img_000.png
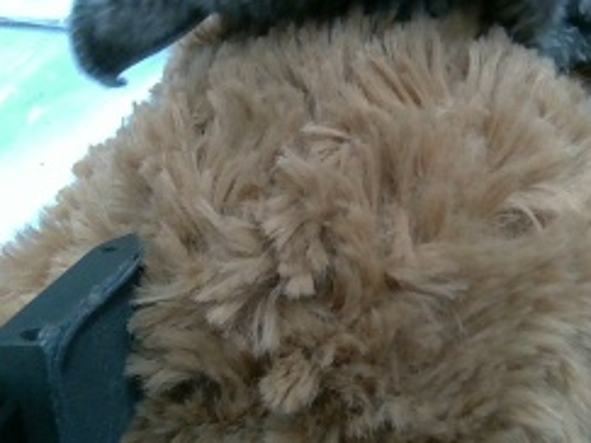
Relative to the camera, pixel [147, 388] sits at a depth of 0.082 m.
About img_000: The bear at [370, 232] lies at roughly 0.074 m from the camera.
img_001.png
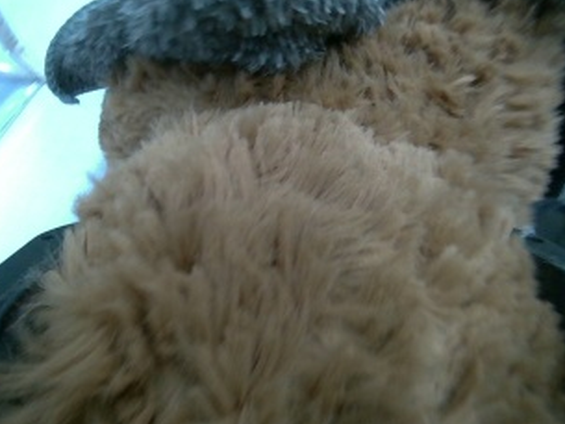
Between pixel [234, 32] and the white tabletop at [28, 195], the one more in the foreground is pixel [234, 32].
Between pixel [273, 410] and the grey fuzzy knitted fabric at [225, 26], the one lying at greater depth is the grey fuzzy knitted fabric at [225, 26].
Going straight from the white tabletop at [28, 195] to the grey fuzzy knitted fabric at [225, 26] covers 0.184 m.
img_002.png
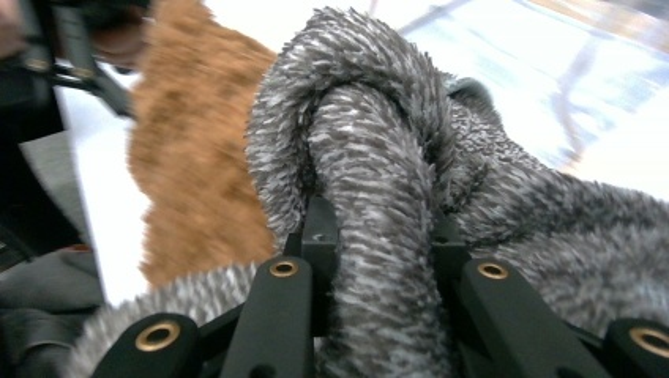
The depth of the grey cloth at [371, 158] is 0.082 m.
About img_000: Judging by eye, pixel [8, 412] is 0.064 m from the camera.
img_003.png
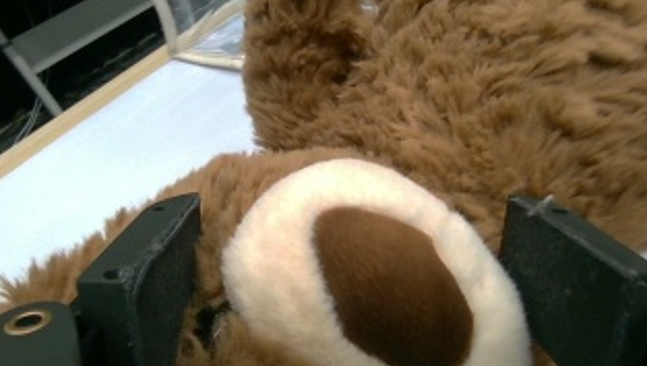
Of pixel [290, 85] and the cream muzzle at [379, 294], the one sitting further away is pixel [290, 85].
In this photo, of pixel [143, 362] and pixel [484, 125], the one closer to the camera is pixel [143, 362].
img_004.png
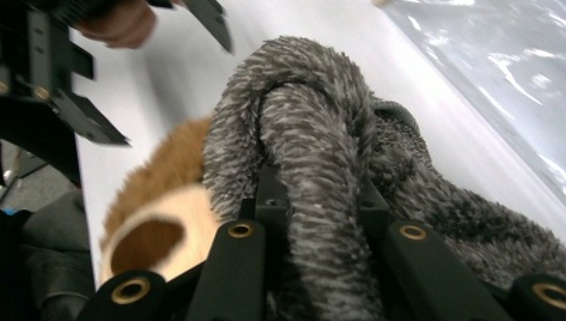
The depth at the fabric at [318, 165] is 0.081 m.
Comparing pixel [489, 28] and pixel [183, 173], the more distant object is pixel [489, 28].
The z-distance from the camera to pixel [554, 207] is 0.178 m.
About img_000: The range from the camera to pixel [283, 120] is 0.085 m.
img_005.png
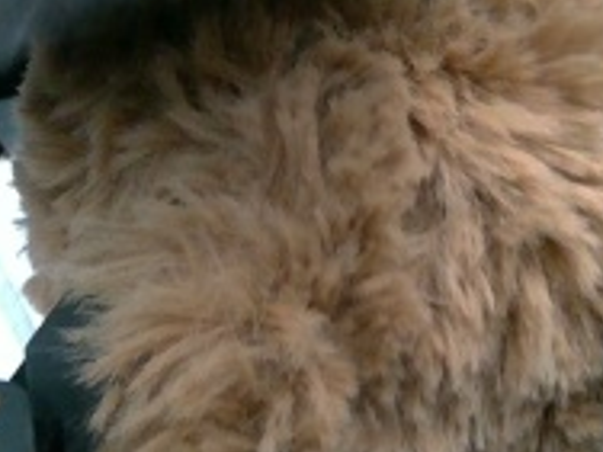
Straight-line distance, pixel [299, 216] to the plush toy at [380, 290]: 0.011 m.
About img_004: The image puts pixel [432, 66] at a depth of 0.232 m.
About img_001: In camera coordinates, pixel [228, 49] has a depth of 0.086 m.
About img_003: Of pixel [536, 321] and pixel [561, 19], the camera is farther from pixel [561, 19].
